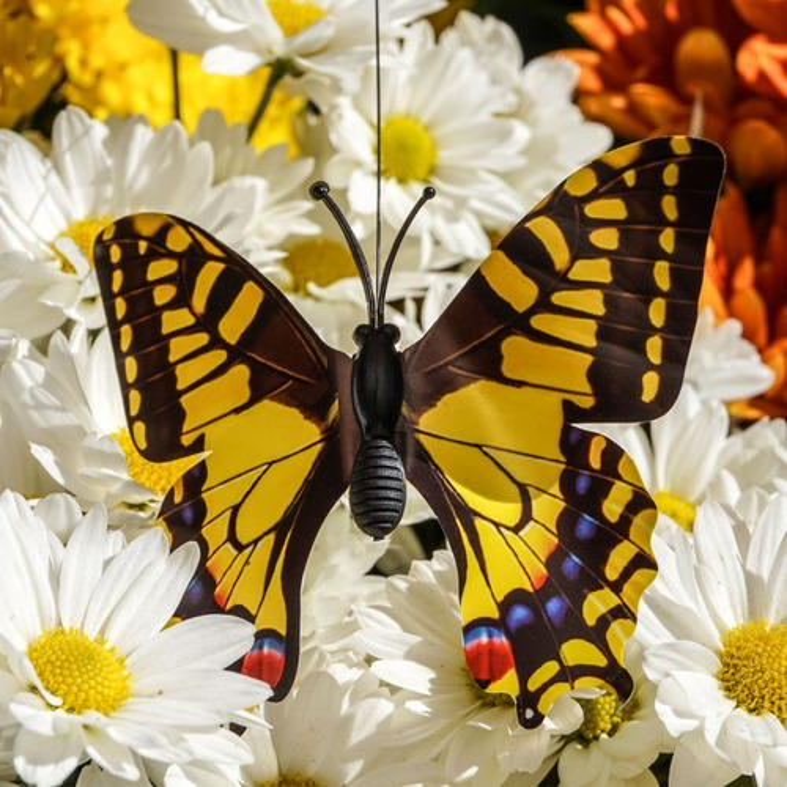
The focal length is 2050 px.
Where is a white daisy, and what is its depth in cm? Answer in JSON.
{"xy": [428, 145], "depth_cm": 52.3}
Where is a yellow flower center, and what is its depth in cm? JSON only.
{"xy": [81, 671], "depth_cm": 36.5}
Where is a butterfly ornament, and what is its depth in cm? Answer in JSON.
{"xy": [430, 416], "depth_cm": 38.9}
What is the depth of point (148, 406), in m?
0.38
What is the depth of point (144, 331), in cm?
37.4
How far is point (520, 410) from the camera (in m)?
0.39
